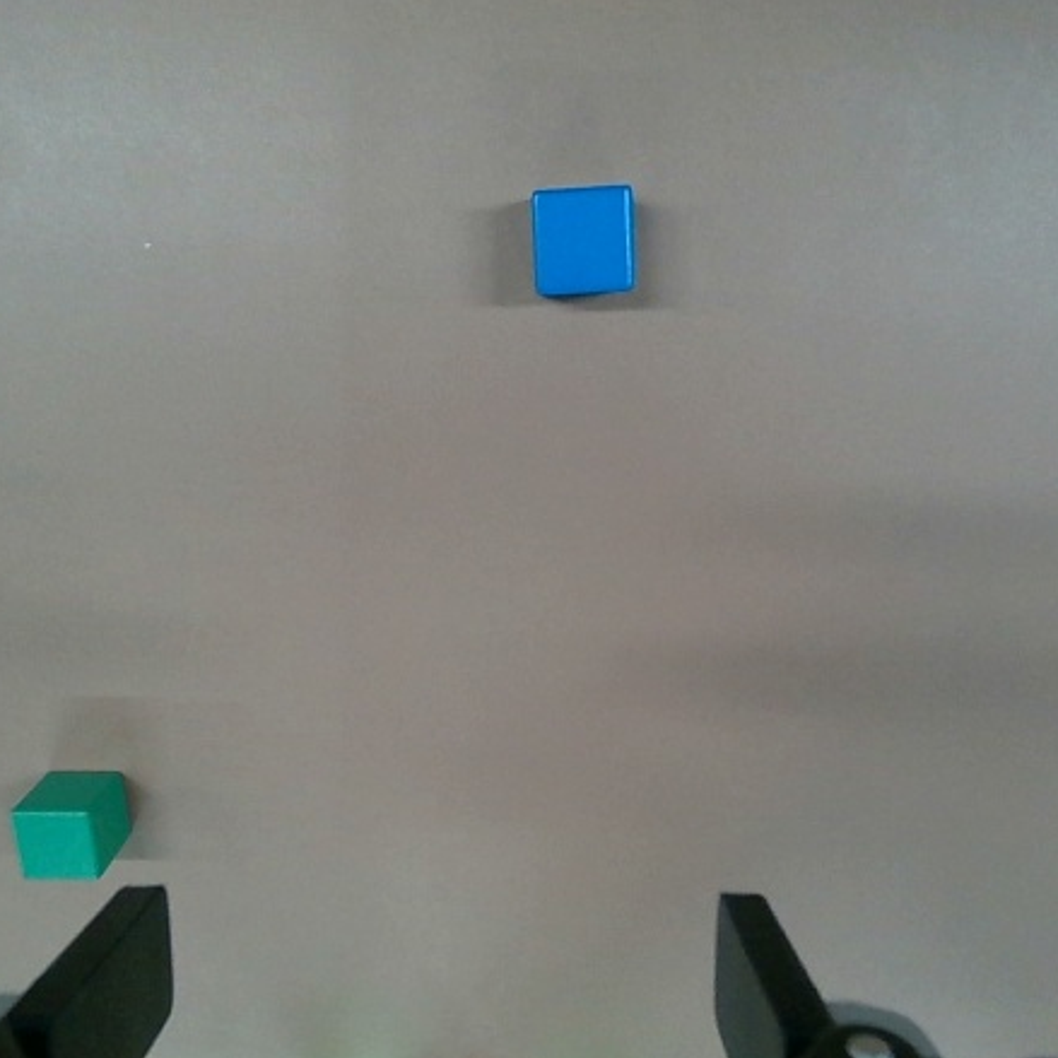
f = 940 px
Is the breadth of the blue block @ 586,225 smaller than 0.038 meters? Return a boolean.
False
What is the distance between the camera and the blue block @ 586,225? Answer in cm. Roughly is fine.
Roughly 46 centimeters from the viewpoint.
